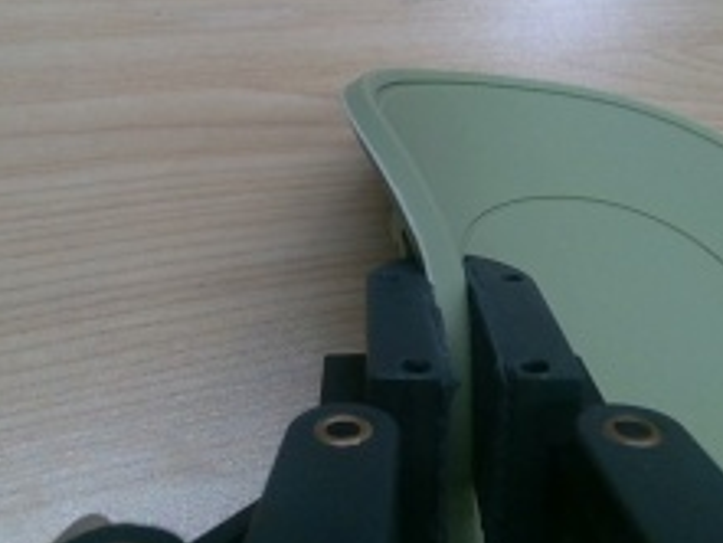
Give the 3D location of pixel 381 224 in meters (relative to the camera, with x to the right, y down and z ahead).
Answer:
(0.005, -0.011, 0.169)

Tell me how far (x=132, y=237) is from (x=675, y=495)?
12.7 cm

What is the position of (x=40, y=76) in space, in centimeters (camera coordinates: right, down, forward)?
(-8.0, -4.9, 17.9)

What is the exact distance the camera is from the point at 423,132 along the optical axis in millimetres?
169

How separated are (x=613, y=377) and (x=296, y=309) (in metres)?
0.071

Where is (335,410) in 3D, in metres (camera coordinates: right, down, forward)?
(-0.003, 0.015, 0.077)

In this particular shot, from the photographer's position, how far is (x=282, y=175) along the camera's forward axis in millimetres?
172

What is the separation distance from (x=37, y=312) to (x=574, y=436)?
0.116 m

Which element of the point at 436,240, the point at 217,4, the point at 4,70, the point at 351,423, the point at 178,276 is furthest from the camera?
the point at 217,4

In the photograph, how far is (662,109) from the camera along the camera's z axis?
188mm

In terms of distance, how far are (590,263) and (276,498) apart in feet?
0.411

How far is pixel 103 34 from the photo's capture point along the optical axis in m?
0.189

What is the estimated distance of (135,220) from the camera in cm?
16.1

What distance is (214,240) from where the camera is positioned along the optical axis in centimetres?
16.1

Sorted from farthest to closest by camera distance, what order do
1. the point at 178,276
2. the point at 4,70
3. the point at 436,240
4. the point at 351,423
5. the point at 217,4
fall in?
1. the point at 217,4
2. the point at 4,70
3. the point at 178,276
4. the point at 436,240
5. the point at 351,423

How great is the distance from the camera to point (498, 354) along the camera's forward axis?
82 millimetres

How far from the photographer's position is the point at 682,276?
6.69 inches

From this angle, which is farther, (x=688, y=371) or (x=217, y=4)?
(x=217, y=4)

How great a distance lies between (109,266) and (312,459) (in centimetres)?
10.1

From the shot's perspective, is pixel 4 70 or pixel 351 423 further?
pixel 4 70

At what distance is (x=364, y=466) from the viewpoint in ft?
0.221

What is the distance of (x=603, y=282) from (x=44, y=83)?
145 millimetres

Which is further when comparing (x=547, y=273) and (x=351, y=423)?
(x=547, y=273)
